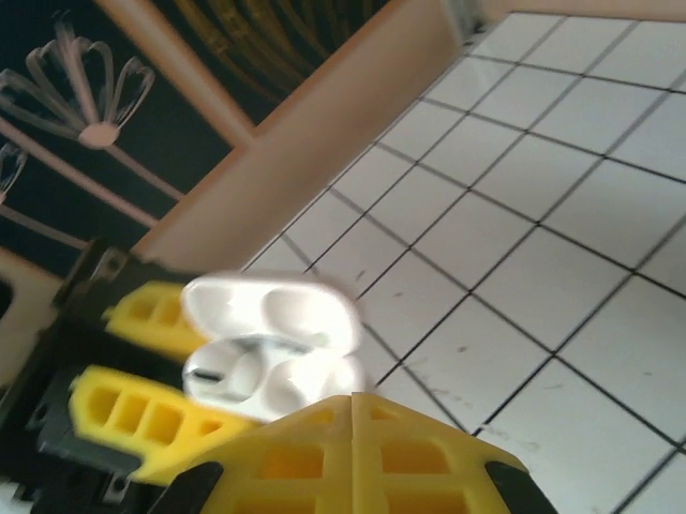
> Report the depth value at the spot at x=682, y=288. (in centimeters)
Roughly 33.6 cm
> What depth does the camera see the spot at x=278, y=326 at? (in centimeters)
Roughly 11.8 cm
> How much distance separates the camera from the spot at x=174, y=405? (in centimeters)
Roughly 12.7 cm
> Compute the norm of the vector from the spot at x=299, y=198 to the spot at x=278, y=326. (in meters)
Roughly 0.568 m
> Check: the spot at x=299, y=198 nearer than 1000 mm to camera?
Yes
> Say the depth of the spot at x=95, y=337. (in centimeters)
Roughly 15.8 cm
